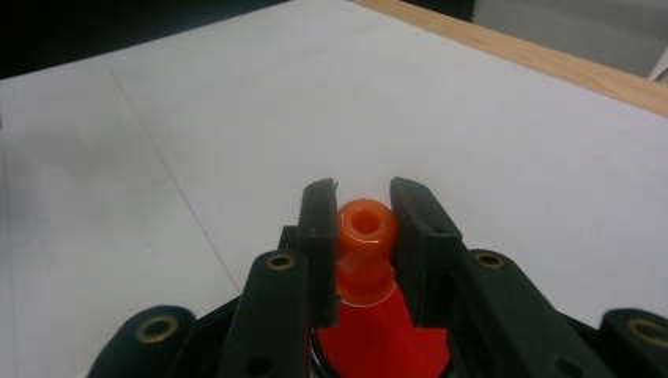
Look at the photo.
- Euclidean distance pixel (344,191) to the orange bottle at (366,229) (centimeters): 11.2
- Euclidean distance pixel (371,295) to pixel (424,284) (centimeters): 2.4
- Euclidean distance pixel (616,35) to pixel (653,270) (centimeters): 148.6
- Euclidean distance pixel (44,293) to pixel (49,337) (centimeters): 2.7
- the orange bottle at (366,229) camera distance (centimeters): 9.7
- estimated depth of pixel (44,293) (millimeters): 169
